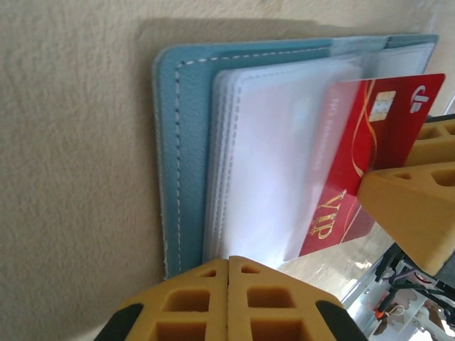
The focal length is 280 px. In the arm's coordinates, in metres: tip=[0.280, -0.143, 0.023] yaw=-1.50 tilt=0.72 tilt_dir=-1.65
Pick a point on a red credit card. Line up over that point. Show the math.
Red credit card: at (391, 106)
Spot straight below the gripper: (208, 252)
Error right in the image ≈ 0.069 m
Error up in the image ≈ 0.044 m
Image right, in the arm's axes = (cos(yaw), sin(yaw)) = (cos(-1.50), sin(-1.50)) = (0.071, -0.997)
Image up, in the arm's axes = (-sin(yaw), cos(yaw)) = (0.997, 0.071)
Move = error right × image right + error up × image up = 0.069 × (0.071, -0.997) + 0.044 × (0.997, 0.071) = (0.049, -0.066) m
New position = tip + move = (0.280, -0.143) + (0.049, -0.066) = (0.329, -0.209) m
Length of the move = √(0.049² + (-0.066)²) = 0.082 m
Already lined up (within 0.02 m)? 0.082 ≥ 0.02, so no
